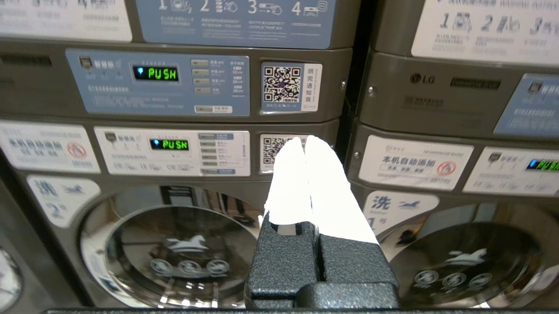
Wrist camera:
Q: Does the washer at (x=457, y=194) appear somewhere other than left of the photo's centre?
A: yes
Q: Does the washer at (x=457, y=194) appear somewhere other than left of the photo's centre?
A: yes
